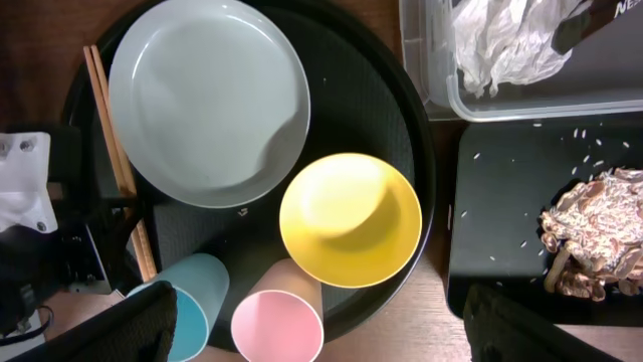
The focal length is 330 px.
Prompt: Robot, how far forward along the approach axis is the crumpled wrapper located at x=510, y=42 from your fingertips? I need it in inches. A rough figure will do. Spell it out.
Response: Eight inches

Prompt: Give the horizontal offset in the image from the fingertips to the crumpled wrapper located at x=510, y=42. I need it in inches. A rough figure will do. Spell it out.
Response: Right: six inches

